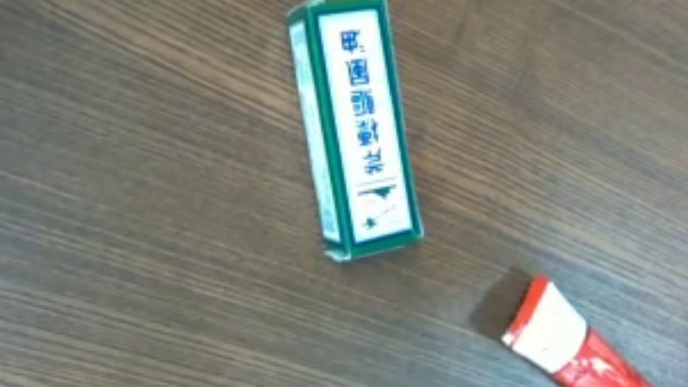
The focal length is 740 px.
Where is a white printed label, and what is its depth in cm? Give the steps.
Pixel: (356, 55)
Endpoints: (349, 11), (381, 234)
Span in pixels = √((381 - 349)² + (234 - 11)²) = 225 px
Actual span ≈ 8.3 cm
Distance = focal length × actual span / span in pixels = 740 × 8.3 / 225 = 27.3 cm
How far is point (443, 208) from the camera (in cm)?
31.3
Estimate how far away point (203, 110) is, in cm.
28.1
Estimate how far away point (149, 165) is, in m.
0.27
